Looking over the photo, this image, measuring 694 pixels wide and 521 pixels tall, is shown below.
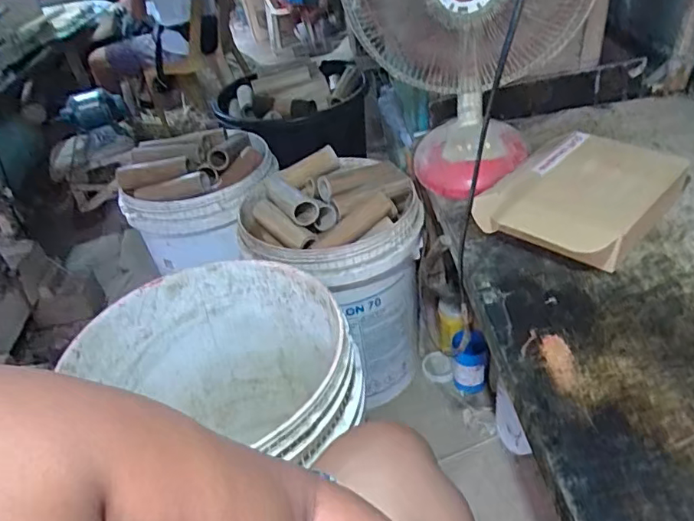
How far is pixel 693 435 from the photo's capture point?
60.6 centimetres

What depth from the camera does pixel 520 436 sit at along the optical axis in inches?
44.94

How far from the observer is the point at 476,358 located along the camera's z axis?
4.208 feet

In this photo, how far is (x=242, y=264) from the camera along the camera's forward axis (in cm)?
91.4

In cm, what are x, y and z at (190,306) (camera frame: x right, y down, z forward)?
(-26.9, 8.0, 94.3)

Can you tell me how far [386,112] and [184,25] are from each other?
3.903 feet

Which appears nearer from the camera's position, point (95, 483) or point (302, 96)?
point (95, 483)

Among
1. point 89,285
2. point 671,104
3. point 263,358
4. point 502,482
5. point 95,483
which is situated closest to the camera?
point 95,483

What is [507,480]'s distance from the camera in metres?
1.137

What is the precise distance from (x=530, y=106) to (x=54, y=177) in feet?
6.314

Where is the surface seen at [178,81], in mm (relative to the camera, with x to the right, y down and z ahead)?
(-782, -831, 2550)

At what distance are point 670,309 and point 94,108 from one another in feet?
6.722

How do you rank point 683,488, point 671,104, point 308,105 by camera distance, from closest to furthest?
point 683,488 < point 671,104 < point 308,105

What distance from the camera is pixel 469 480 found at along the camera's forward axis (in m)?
1.185

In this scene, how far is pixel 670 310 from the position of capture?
29.83 inches

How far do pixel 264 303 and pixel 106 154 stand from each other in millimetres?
1577

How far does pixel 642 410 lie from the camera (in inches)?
25.01

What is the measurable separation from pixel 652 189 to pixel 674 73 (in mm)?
585

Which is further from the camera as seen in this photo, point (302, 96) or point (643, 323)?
point (302, 96)

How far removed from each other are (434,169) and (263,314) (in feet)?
1.414

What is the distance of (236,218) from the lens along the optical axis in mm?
1280

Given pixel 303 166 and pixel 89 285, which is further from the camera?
pixel 89 285

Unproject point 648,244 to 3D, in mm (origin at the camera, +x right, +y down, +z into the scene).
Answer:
(476, -26, 866)
